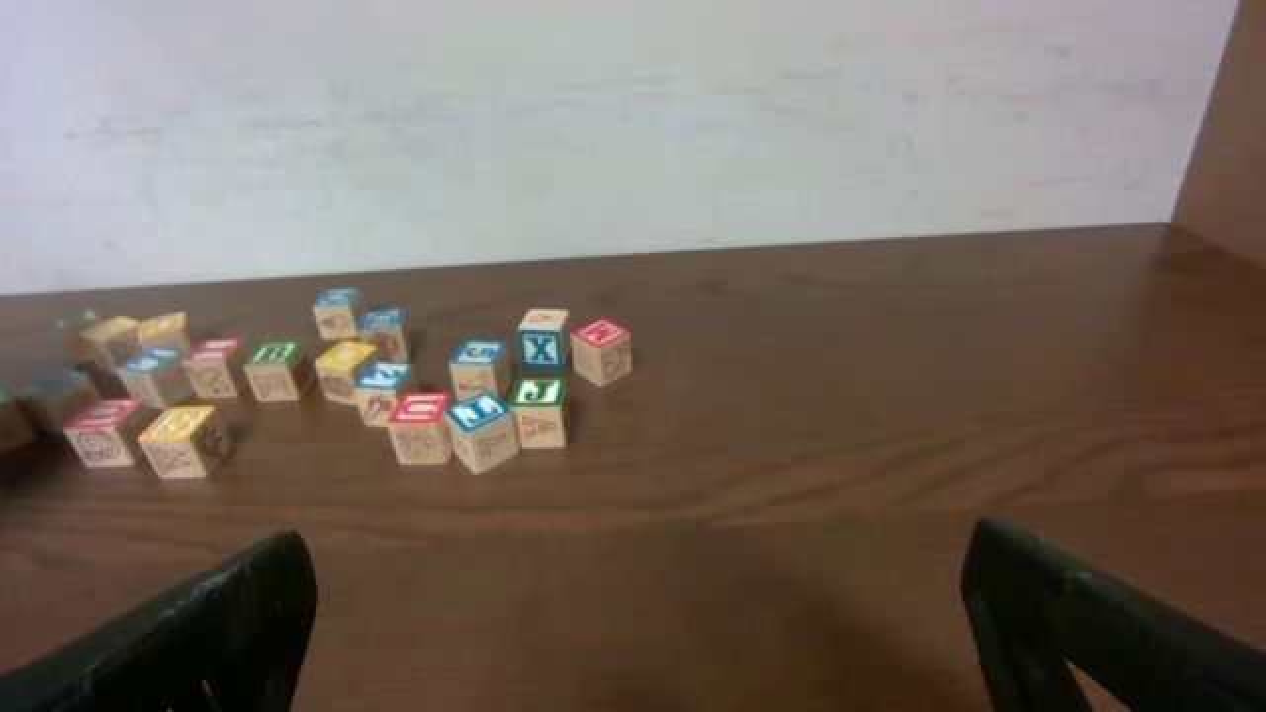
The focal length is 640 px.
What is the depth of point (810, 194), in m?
0.595
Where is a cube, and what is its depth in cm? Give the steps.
Location: (186, 444)
Edge pixels: (168, 409), (206, 476)
Size in the image = sqrt((206 - 168)^2 + (476 - 409)^2) = 77 px
Physical size: about 4.7 cm
Depth = focal length * physical size / size in the image = 640 * 4.7 / 77 = 39.1 cm
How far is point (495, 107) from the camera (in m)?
0.547
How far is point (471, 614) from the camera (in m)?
0.285
